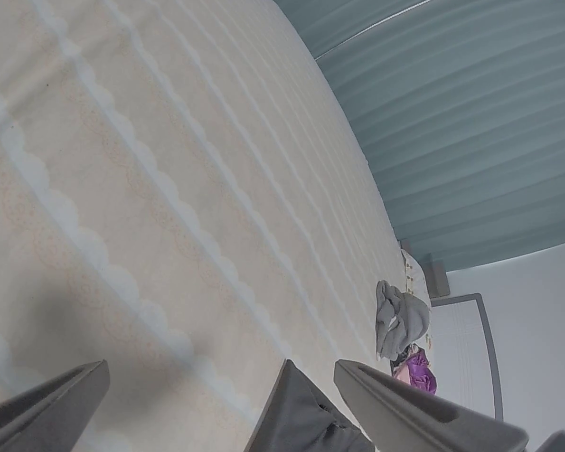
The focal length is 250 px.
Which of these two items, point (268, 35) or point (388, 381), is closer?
point (388, 381)

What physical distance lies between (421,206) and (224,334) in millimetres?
1764

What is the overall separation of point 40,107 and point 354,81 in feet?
5.15

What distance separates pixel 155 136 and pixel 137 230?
84 millimetres

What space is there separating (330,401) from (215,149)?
34.1cm

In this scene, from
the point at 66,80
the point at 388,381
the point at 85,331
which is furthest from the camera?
the point at 66,80

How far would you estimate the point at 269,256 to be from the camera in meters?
0.26

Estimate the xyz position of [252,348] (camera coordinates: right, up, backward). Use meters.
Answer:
(-0.023, -0.108, -0.201)

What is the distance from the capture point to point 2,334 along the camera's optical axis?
57 millimetres

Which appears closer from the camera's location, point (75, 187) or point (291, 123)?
point (75, 187)

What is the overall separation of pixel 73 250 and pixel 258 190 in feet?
0.67

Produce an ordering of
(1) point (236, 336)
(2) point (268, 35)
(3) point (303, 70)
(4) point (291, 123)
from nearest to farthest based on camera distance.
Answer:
1. (1) point (236, 336)
2. (4) point (291, 123)
3. (2) point (268, 35)
4. (3) point (303, 70)

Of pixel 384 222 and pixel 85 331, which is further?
pixel 384 222

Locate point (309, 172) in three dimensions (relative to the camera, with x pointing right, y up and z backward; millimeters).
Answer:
(49, 94, -437)

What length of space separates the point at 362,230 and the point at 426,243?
1398 mm

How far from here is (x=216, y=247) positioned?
0.20 metres

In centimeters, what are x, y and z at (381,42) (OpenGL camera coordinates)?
(58.9, 99.7, -118.7)

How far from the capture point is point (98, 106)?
0.442 ft

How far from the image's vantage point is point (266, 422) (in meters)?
0.18

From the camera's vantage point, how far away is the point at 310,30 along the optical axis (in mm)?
1237

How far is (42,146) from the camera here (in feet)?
0.32

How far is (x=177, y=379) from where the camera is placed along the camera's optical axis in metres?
0.13

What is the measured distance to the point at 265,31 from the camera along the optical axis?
56.2 centimetres
